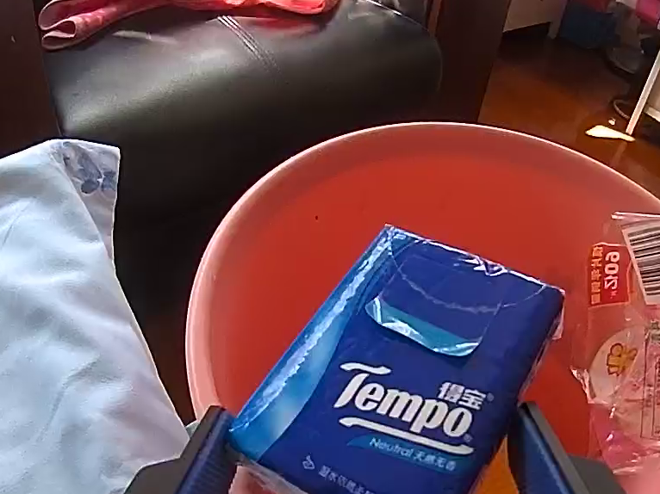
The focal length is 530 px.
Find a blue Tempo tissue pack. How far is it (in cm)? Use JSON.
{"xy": [407, 367], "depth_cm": 11.5}
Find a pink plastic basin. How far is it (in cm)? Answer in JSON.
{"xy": [295, 204], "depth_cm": 21.8}
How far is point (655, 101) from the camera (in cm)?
125.3
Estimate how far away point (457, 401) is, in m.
0.110
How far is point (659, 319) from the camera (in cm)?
15.5
